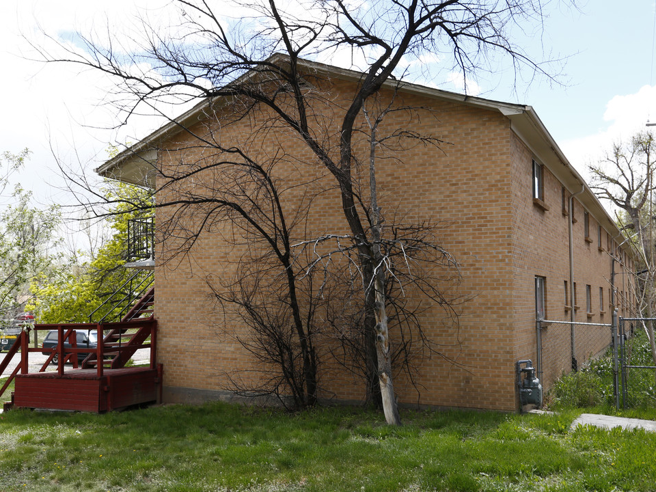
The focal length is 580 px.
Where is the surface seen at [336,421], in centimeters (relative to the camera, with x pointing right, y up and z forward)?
(14, -285, 943)

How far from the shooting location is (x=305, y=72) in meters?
11.5

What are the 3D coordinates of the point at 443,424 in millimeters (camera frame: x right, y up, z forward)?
(1780, -2751, 8943)

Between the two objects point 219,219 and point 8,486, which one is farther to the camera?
point 219,219

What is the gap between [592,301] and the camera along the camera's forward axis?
67.7 feet

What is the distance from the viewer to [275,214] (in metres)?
11.6

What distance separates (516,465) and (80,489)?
4981mm

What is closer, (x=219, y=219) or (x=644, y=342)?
(x=219, y=219)

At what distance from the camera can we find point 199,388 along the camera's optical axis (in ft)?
39.5

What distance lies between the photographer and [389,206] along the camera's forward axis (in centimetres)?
1078

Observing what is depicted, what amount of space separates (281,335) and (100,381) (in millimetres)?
3548

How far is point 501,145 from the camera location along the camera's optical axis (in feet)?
33.1

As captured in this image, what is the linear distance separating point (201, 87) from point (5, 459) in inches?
239

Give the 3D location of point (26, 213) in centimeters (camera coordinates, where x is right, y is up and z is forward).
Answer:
(-520, 56, 1005)

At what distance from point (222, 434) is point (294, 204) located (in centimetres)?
464

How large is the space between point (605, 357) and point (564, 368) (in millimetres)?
6332

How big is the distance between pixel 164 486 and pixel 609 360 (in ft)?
48.9

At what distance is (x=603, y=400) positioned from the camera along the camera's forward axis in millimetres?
10666

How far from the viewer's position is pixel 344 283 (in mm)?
10458

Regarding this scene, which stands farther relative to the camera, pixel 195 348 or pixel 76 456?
pixel 195 348

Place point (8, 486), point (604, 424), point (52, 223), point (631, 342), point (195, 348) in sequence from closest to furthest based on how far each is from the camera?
1. point (8, 486)
2. point (604, 424)
3. point (52, 223)
4. point (195, 348)
5. point (631, 342)

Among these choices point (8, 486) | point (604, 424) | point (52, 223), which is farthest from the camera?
point (52, 223)

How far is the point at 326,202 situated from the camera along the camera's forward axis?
11.3 metres
